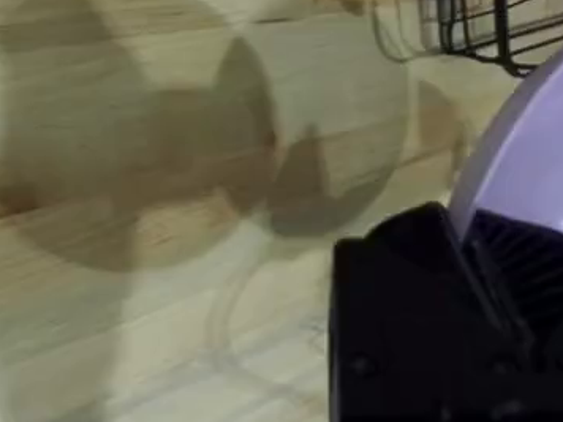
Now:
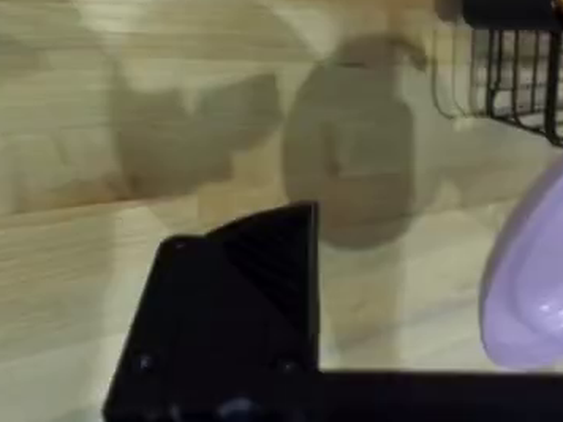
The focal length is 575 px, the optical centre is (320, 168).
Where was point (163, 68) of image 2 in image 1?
[39, 60]
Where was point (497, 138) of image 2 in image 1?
[460, 75]
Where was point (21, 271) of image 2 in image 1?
out of view
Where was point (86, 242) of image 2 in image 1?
out of view
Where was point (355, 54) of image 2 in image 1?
[272, 9]
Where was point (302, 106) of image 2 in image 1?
[220, 76]
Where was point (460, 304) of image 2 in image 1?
hidden
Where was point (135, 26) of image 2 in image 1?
out of view
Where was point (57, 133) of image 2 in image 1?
out of view
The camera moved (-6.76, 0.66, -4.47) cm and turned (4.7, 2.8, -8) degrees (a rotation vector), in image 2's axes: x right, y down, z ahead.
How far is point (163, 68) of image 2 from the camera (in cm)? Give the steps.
In image 1: (39, 60)
Lens distortion: small
Without the rotation = (39, 60) rotated by (-4.7, -2.8, 8) degrees = (23, 66)
Shift in x = 23 - 163 = -140 px
Pixels from centre = 23 - 320 = -297 px
Depth = (focal length * move right - pixels from centre * move ahead) / shift = (575 * (-6.76) - (-297) * (-4.47)) / (-140) = (-3887 - 1327.59) / (-140) = -5214.59 / (-140) = 37.2 cm
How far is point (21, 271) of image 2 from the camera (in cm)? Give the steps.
In image 1: out of view, so can't triangulate
Depth: about 34.6 cm
